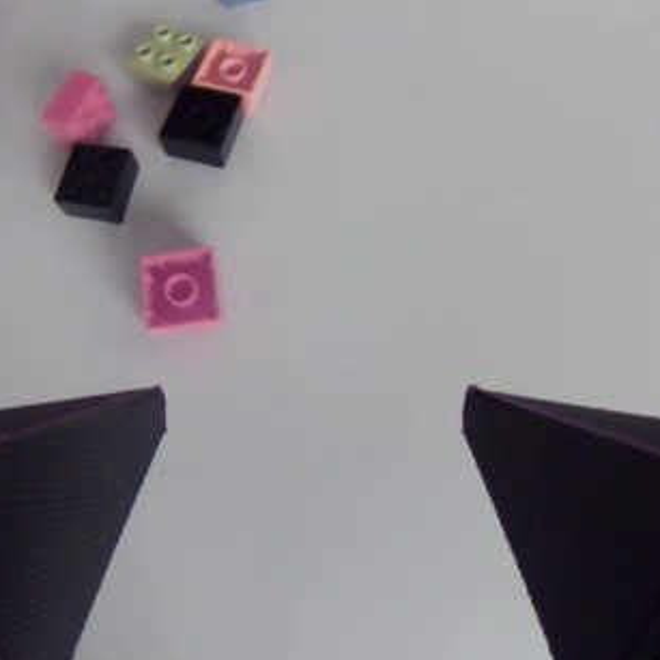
with the pink brick at 175,276 as reference, is the black box at 203,119 up or down in the image Answer: Up.
Is the pink brick at 175,276 narrow enough to fit in a gripper that opens to 2 in? Answer: Yes.
Which way does the pink brick at 175,276 need to move, left or right, to be horizontally centred in the photo? Answer: Right.
Keeping the camera still, which direction would the black box at 203,119 have to move to be centred left-to-right in the image? Answer left or right. Answer: Right.
